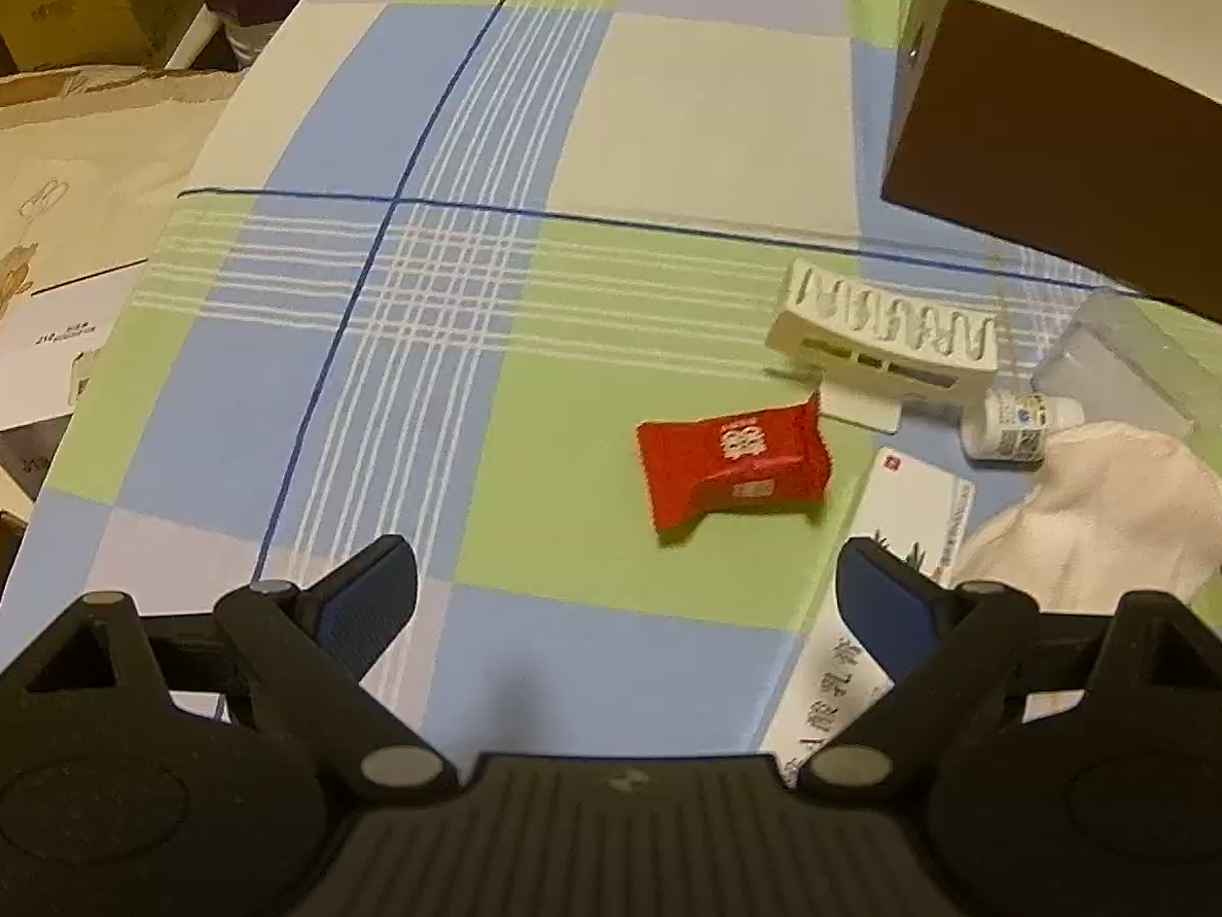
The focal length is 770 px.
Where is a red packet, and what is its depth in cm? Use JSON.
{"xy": [728, 462], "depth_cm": 25.0}
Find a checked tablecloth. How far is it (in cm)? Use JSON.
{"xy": [483, 142], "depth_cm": 36.7}
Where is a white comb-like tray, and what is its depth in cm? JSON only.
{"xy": [895, 333], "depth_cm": 26.2}
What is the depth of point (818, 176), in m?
0.36
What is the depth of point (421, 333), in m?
0.30
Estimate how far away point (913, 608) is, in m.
0.10
